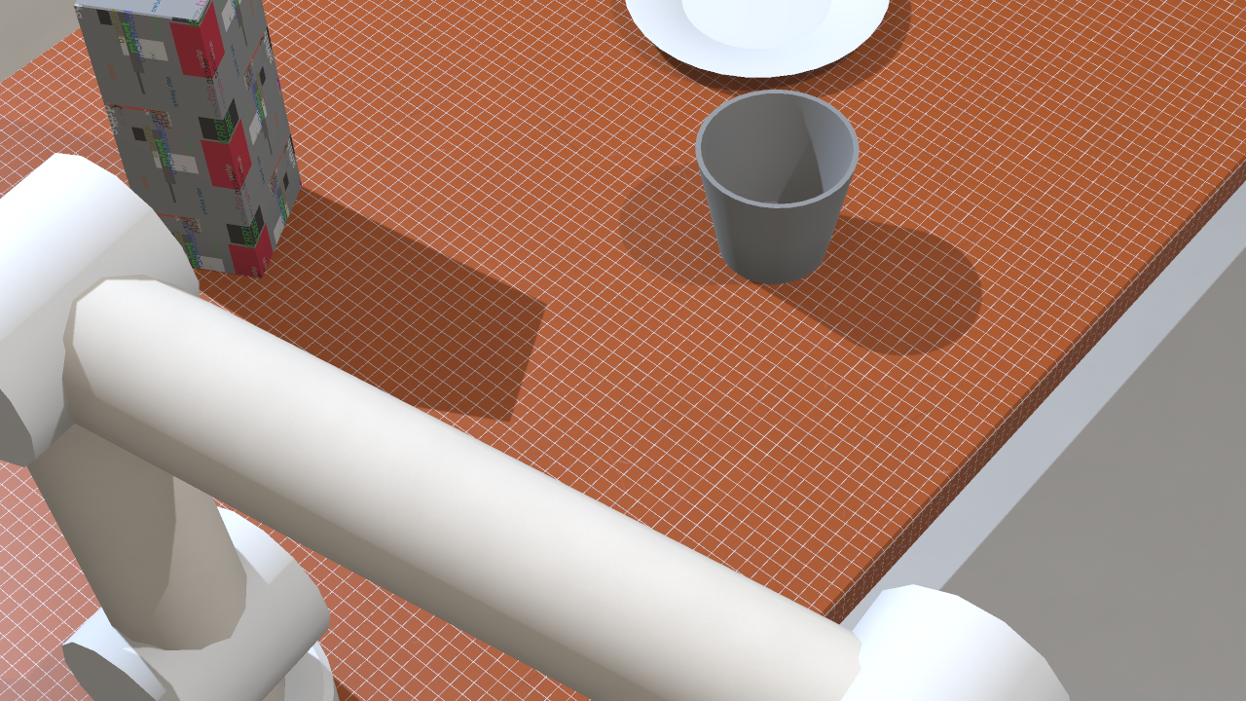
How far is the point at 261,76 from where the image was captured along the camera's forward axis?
114.5 cm

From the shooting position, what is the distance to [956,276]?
1186mm

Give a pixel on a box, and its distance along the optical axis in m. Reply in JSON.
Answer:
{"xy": [199, 122], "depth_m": 1.104}

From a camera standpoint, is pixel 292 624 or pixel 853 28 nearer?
pixel 292 624

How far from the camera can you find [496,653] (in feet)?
3.423

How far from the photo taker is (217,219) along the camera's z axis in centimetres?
116.5

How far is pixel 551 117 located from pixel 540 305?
0.147m

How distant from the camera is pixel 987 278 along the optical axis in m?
1.185

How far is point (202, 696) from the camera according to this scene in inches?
35.69

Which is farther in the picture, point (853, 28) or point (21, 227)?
point (853, 28)

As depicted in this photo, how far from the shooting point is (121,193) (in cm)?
77.7

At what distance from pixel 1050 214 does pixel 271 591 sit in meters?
0.526

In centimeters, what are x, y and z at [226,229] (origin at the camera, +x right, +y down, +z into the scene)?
(-22.1, -6.7, 117.0)

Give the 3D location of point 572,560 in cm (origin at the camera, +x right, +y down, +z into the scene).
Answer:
(-1.7, 7.1, 71.3)

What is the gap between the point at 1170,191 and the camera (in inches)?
48.10

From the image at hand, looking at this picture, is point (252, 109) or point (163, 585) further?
point (252, 109)

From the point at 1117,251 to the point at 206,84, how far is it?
1.686ft

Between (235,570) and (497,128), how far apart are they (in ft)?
1.429
